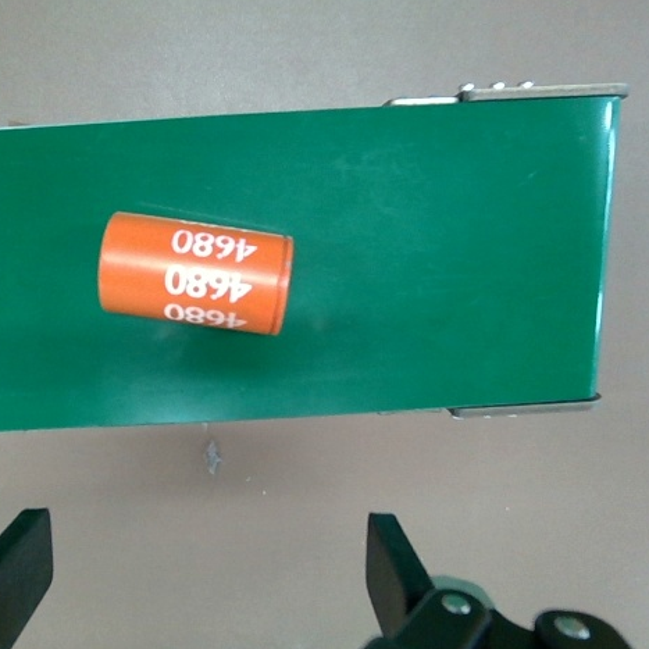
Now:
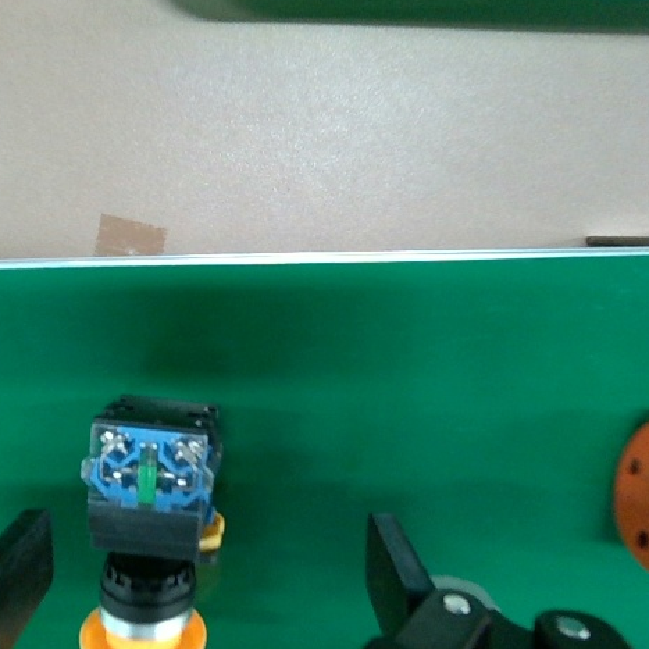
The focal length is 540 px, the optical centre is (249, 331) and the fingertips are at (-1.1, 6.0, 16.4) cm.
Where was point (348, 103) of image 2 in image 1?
[181, 35]
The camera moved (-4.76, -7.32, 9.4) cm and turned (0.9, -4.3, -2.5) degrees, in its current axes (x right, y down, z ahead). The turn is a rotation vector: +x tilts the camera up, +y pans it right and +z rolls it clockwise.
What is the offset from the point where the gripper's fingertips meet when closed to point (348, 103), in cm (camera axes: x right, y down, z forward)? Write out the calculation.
In image 1: (181, 35)
Lens distortion: small
With the camera's turn undone = (181, 35) rotated by (-0.9, 4.3, 2.5) degrees = (235, 46)
Disparity in x = 235 - 348 = -113 px
Pixels from centre = 235 - 249 = -14 px
Depth = (focal length · move right - pixels from centre · move ahead) / disparity = (540 · (-4.76) - (-14) · 9.4) / (-113) = (-2570.4 - (-131.6)) / (-113) = -2438.8 / (-113) = 21.6 cm
Right of the camera = (x - centre x) · depth / focal length = (348 - 249) · 21.6 / 540 = 4.0 cm
Down from the camera = (y - centre y) · depth / focal length = (103 - 331) · 21.6 / 540 = -9.1 cm
From the fingertips = (right, down, depth) - fingertips = (4.0, -9.1, 21.6) - (-1.1, 6.0, 16.4) = (5.1, -15.1, 5.2) cm
Would closing now pinch that exact spot? no
